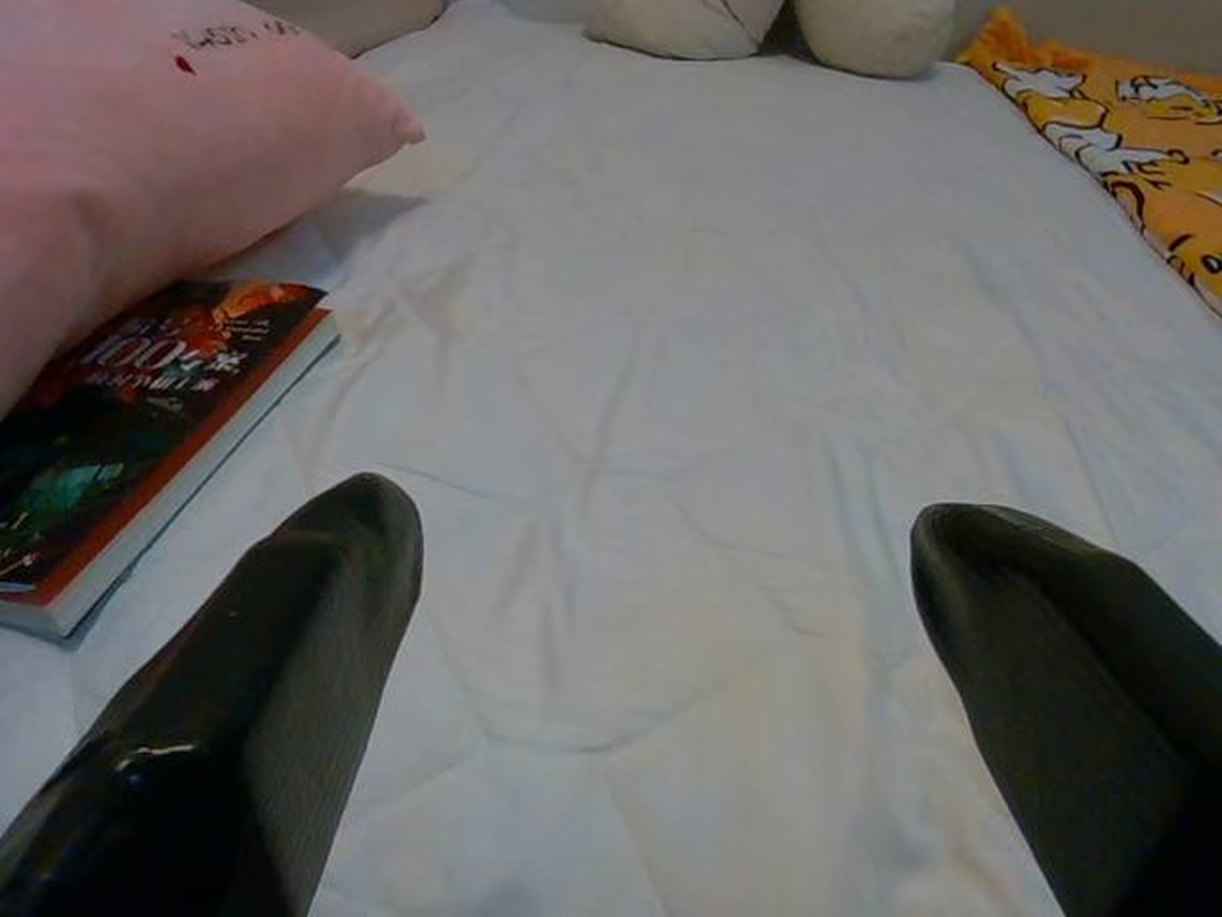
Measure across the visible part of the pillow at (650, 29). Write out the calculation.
True size ~ 24.5 cm
Endpoints: (587, 29), (768, 29)
Size in pixels = 768 - 587 = 181 px
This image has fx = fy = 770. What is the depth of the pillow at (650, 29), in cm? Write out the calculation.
Depth = focal length * true size / size in pixels = 770 * 24.5 / 181 = 104.2 cm
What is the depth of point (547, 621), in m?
0.280
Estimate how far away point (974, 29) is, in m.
1.160
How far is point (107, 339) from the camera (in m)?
0.373
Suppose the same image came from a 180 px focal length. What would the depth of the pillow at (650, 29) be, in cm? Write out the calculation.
Depth = focal length * true size / size in pixels = 180 * 24.5 / 181 = 24.4 cm
